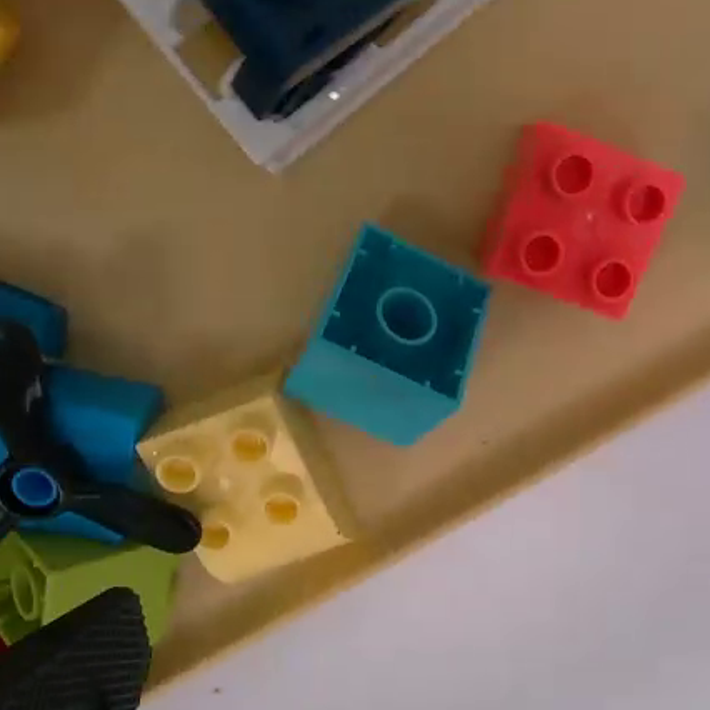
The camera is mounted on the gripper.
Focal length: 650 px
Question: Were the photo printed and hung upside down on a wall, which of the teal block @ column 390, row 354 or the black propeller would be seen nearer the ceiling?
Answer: The black propeller.

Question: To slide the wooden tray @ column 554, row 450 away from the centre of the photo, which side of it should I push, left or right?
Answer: Left.

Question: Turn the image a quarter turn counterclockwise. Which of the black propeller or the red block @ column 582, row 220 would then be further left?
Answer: The red block.

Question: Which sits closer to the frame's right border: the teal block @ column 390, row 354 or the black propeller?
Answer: The teal block.

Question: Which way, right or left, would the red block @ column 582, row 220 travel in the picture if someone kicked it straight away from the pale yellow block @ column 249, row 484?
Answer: Right.

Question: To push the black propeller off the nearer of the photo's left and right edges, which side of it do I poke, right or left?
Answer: Right.

